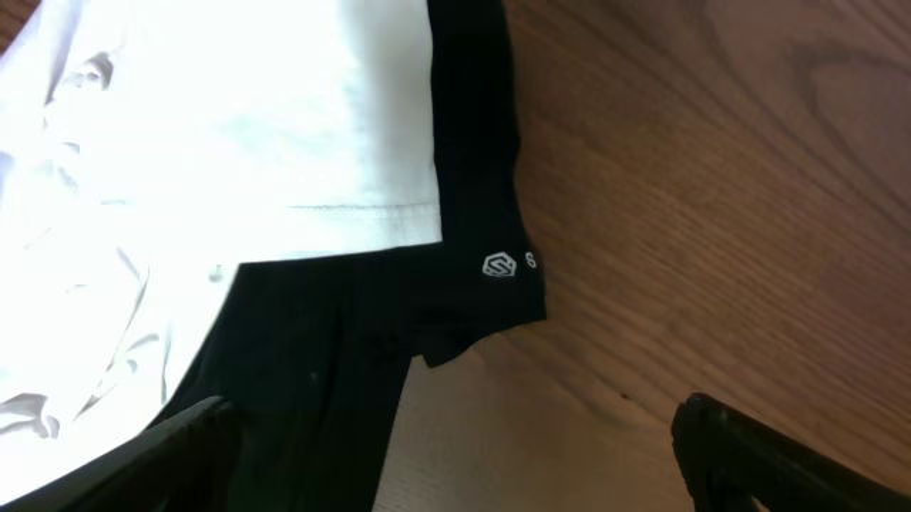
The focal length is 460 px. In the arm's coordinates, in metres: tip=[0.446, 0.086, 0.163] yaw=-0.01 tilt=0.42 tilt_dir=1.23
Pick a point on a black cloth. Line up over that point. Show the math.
Black cloth: pixel (328, 322)
Spot straight below the gripper: (418, 305)
Offset right in the image ≈ -0.046 m
Offset up in the image ≈ -0.009 m
Image right, in the arm's axes = (cos(yaw), sin(yaw)) = (cos(-0.01), sin(-0.01)) = (1.000, -0.010)
Image up, in the arm's axes = (-sin(yaw), cos(yaw)) = (0.010, 1.000)
Move = offset right * image right + offset up * image up = -0.046 * (1.000, -0.010) + (-0.009) * (0.010, 1.000) = (-0.046, -0.009) m
New position = tip + move = (0.446, 0.086) + (-0.046, -0.009) = (0.400, 0.077) m
Length of the move = sqrt((-0.046)^2 + (-0.009)^2) = 0.047 m
Lined up to begin with (within 0.02 m)? 0.047 >= 0.02, so no
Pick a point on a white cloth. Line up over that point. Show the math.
White cloth: pixel (217, 121)
Spot straight below the gripper: (418, 305)
Offset right in the image ≈ -0.096 m
Offset up in the image ≈ 0.089 m
Image right, in the arm's axes = (cos(yaw), sin(yaw)) = (cos(-0.01), sin(-0.01)) = (1.000, -0.010)
Image up, in the arm's axes = (-sin(yaw), cos(yaw)) = (0.010, 1.000)
Move = offset right * image right + offset up * image up = -0.096 * (1.000, -0.010) + 0.089 * (0.010, 1.000) = (-0.095, 0.090) m
New position = tip + move = (0.446, 0.086) + (-0.095, 0.090) = (0.351, 0.176) m
Length of the move = sqrt((-0.095)^2 + 0.090^2) = 0.131 m
Lined up to begin with (within 0.02 m)? 0.131 >= 0.02, so no
